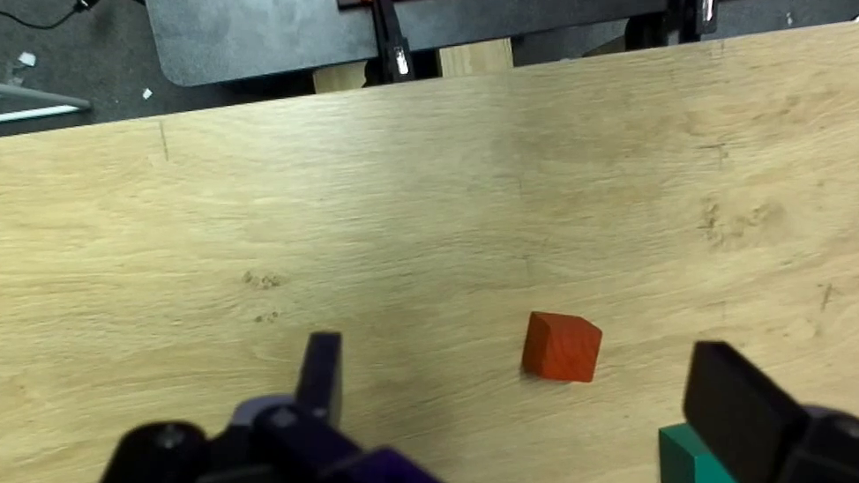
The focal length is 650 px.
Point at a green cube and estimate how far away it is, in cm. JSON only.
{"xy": [697, 471], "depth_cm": 47.8}
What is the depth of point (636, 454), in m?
0.519
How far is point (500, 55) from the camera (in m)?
0.532
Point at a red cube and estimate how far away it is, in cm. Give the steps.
Position in the image: (563, 346)
Opposite edges: (524, 342), (598, 353)
Apparent size = sqrt((598 - 524)^2 + (353 - 342)^2) = 75 px
Physical size: about 5.2 cm
Depth = focal length * physical size / apparent size = 650 * 5.2 / 75 = 45.1 cm
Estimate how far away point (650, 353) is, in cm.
50.1
